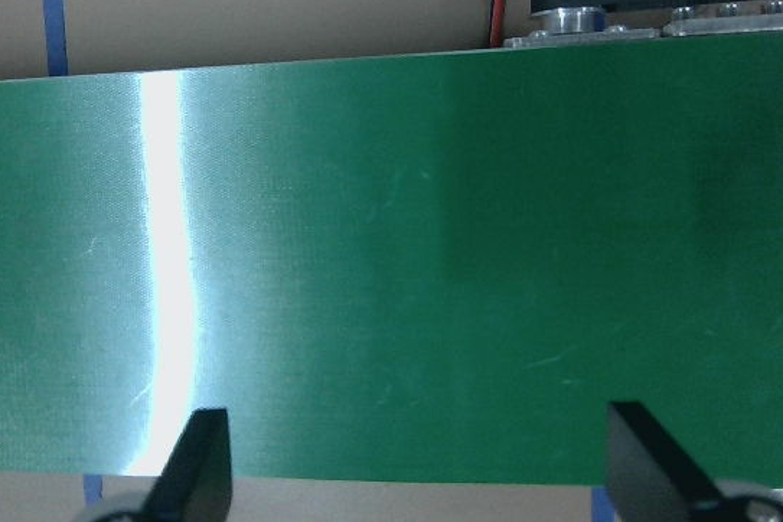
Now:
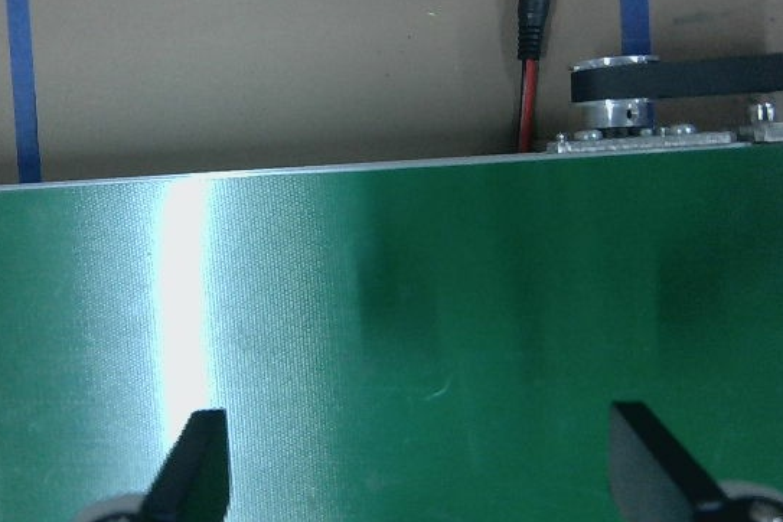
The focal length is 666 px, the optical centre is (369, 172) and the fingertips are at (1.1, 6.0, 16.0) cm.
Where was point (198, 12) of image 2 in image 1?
out of view
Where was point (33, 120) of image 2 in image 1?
[62, 36]
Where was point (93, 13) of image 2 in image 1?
out of view
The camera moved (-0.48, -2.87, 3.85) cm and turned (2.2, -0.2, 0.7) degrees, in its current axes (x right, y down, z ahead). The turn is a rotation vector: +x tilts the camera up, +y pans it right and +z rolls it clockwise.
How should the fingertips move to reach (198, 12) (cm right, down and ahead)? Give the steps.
Match in image 1: out of view, so can't triangulate
Depth by eye ~ 26.5 cm
Right of the camera = (x - centre x) * depth / focal length = (198 - 369) * 26.5 / 666 = -6.8 cm
Down from the camera = (y - centre y) * depth / focal length = (12 - 172) * 26.5 / 666 = -6.4 cm
From the fingertips = (right, down, depth) - fingertips = (-6.8, -6.4, 26.5) - (1.1, 6.0, 16.0) = (-7.9, -12.4, 10.5) cm
Between the fingers? no
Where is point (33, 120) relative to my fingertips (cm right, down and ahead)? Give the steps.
Match in image 1: (62, 36)
Lens distortion: small
With the camera's turn undone = (62, 36) rotated by (-2.2, 0.2, -0.7) degrees = (65, 66)
Shift in y = 66 - 120 = -54 px
Pixels from centre = 66 - 172 = -106 px
Depth = (focal length * move down - pixels from centre * move ahead) / shift = (666 * (-2.87) - (-106) * 3.85) / (-54) = (-1911.42 - (-408.1)) / (-54) = -1503.32 / (-54) = 27.8 cm
Right of the camera = (x - centre x) * depth / focal length = (33 - 369) * 27.8 / 666 = -14.0 cm
Down from the camera = (y - centre y) * depth / focal length = (120 - 172) * 27.8 / 666 = -2.2 cm
From the fingertips = (right, down, depth) - fingertips = (-14.0, -2.2, 27.8) - (1.1, 6.0, 16.0) = (-15.1, -8.2, 11.8) cm
Between the fingers? no
